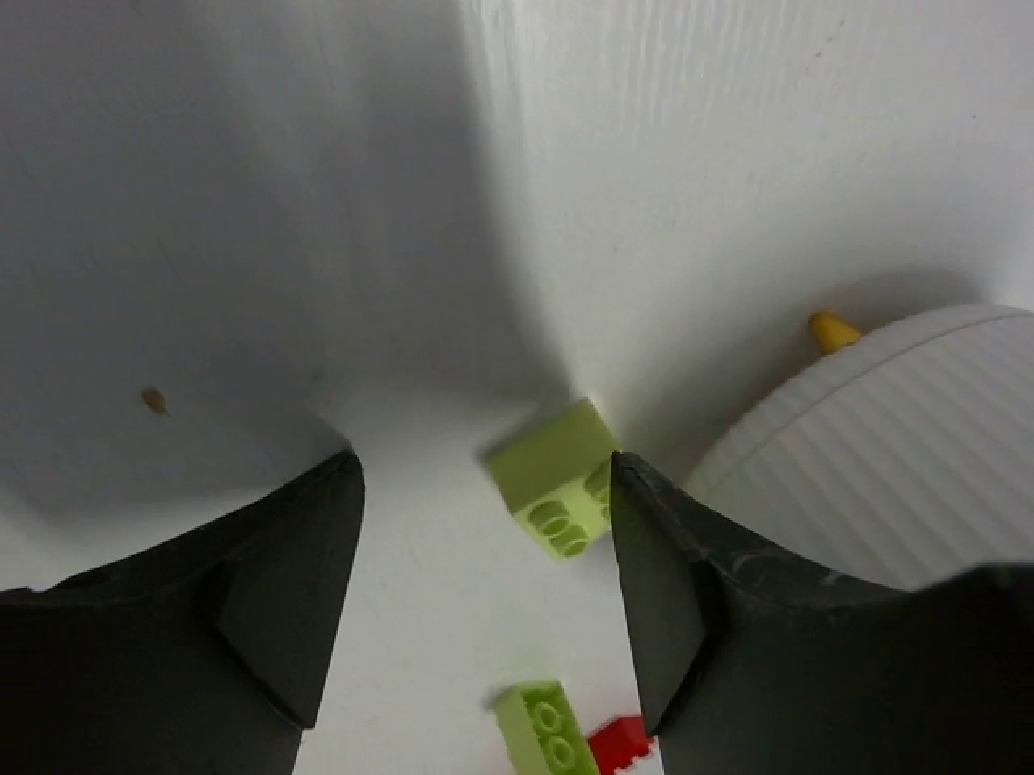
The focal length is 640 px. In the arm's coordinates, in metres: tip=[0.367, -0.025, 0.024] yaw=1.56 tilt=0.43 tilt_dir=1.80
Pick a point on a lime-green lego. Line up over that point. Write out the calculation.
Lime-green lego: at (551, 475)
Going straight down, the gripper lands at: (465, 432)
Offset right in the picture ≈ 0.016 m
Offset up in the picture ≈ -0.007 m
Picture right, in the arm's axes = (cos(yaw), sin(yaw)) = (cos(1.56), sin(1.56)) = (0.011, 1.000)
Picture up, in the arm's axes = (-sin(yaw), cos(yaw)) = (-1.000, 0.011)
Move = offset right × picture right + offset up × picture up = 0.016 × (0.011, 1.000) + (-0.007) × (-1.000, 0.011) = (0.007, 0.016) m
Goal = tip + move = (0.367, -0.025) + (0.007, 0.016) = (0.374, -0.009) m
Distance to move = √(0.007² + 0.016²) = 0.017 m
Already lined up (within 0.02 m)? 0.017 < 0.02, so yes
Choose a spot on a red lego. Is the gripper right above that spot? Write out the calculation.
Red lego: at (619, 743)
Going straight down, the gripper lands at: (465, 432)
Offset right in the picture ≈ 0.084 m
Offset up in the picture ≈ -0.328 m
Picture right, in the arm's axes = (cos(yaw), sin(yaw)) = (cos(1.56), sin(1.56)) = (0.011, 1.000)
Picture up, in the arm's axes = (-sin(yaw), cos(yaw)) = (-1.000, 0.011)
Move = offset right × picture right + offset up × picture up = 0.084 × (0.011, 1.000) + (-0.328) × (-1.000, 0.011) = (0.329, 0.080) m
Goal = tip + move = (0.367, -0.025) + (0.329, 0.080) = (0.696, 0.055) m
Distance to move = √(0.329² + 0.080²) = 0.339 m
Lined up (within 0.02 m)? 0.339 ≥ 0.02, so no
